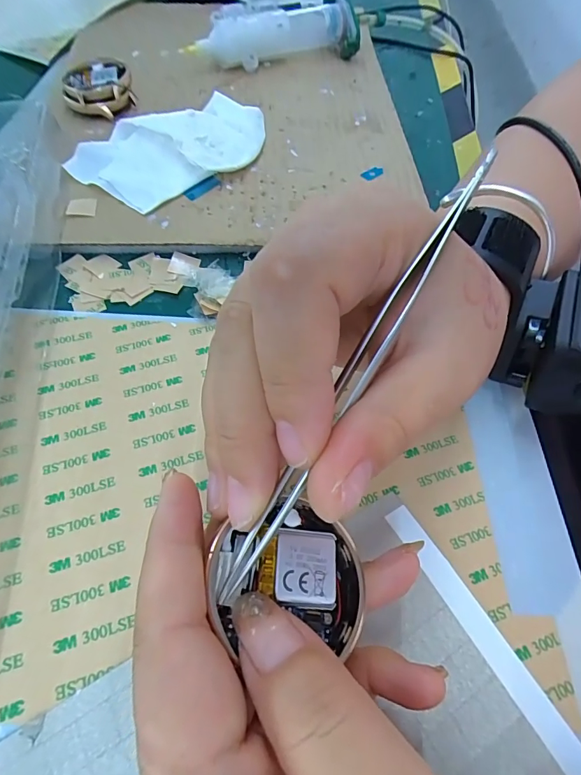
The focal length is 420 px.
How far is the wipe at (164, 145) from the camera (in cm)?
26.4
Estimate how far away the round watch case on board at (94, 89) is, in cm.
29.3
